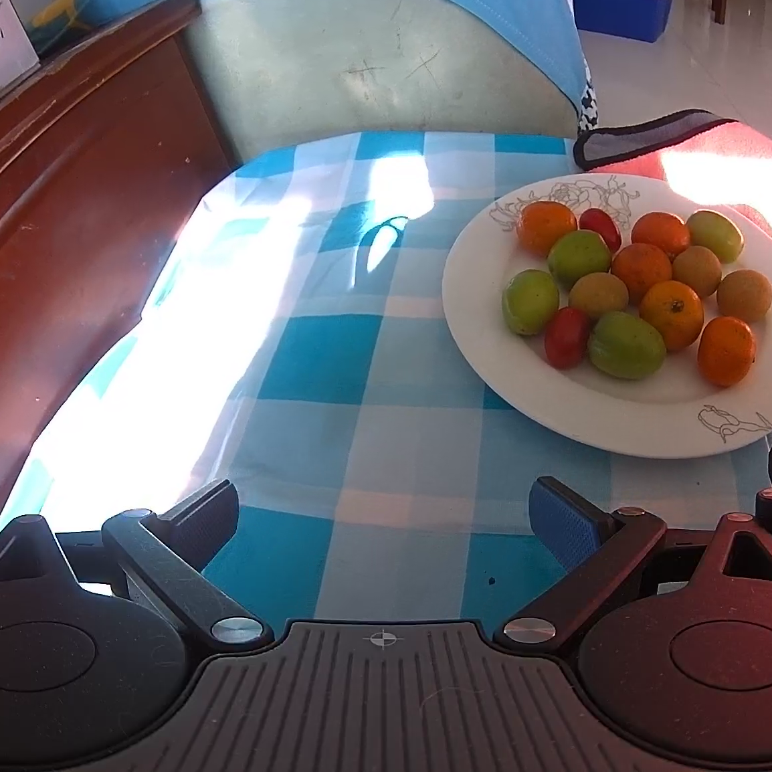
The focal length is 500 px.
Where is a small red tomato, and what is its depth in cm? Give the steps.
Location: (568, 332)
Edge pixels: (557, 368), (574, 307)
Size in the image = √((574 − 557)² + (368 − 307)²) = 63 px
Real size ≈ 2.8 cm
Depth = focal length × real size / size in the image = 500 × 2.8 / 63 = 22.2 cm
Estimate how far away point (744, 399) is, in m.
0.177
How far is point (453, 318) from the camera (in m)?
0.237
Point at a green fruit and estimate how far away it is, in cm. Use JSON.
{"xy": [627, 347], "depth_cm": 19.3}
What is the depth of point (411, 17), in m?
0.308
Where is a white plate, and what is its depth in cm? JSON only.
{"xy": [671, 414], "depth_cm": 18.4}
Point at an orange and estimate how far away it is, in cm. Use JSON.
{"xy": [671, 308], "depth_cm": 19.4}
